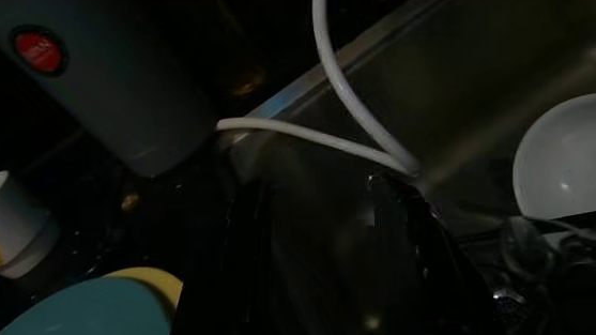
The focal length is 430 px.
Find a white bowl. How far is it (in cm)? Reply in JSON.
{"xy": [571, 163], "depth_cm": 42.6}
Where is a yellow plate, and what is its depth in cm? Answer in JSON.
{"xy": [153, 277], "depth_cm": 27.3}
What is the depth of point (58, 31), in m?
0.34
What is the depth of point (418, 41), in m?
0.46
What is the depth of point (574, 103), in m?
0.42
